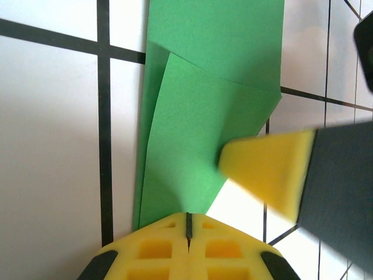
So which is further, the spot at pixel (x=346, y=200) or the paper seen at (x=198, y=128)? the paper seen at (x=198, y=128)
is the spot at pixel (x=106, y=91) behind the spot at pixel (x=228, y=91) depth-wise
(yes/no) no
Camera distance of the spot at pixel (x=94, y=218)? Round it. 7 cm
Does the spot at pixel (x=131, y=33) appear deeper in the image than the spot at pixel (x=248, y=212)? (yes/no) no
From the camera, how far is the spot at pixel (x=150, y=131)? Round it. 8 cm
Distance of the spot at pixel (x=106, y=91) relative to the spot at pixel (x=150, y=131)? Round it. 2 cm
